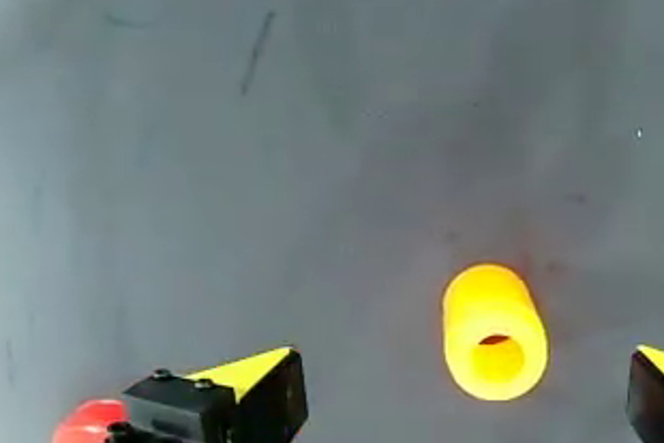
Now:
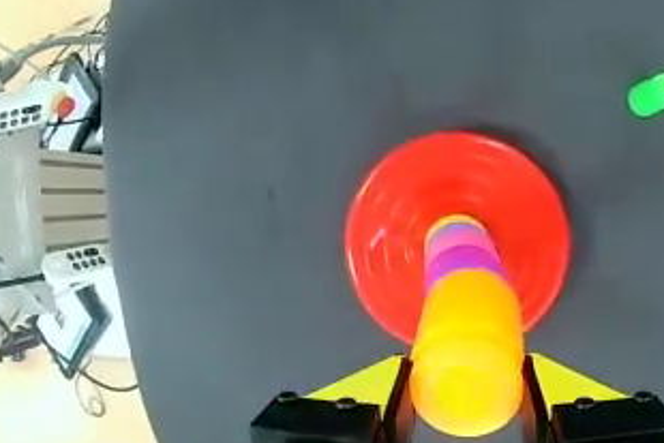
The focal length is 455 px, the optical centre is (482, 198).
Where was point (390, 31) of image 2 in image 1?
[125, 223]
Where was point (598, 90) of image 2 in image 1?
out of view
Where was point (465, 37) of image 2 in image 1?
[219, 298]
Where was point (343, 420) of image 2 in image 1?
on the gripper
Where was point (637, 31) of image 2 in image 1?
[569, 411]
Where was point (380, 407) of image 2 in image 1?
on the gripper
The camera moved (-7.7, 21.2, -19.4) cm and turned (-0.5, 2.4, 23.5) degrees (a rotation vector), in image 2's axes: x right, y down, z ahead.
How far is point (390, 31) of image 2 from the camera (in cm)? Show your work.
In image 1: (125, 223)
Lens distortion: too large to triangulate
Estimated depth: about 34.8 cm
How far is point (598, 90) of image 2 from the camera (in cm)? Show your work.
In image 1: out of view, so can't triangulate
Estimated depth: about 36.1 cm
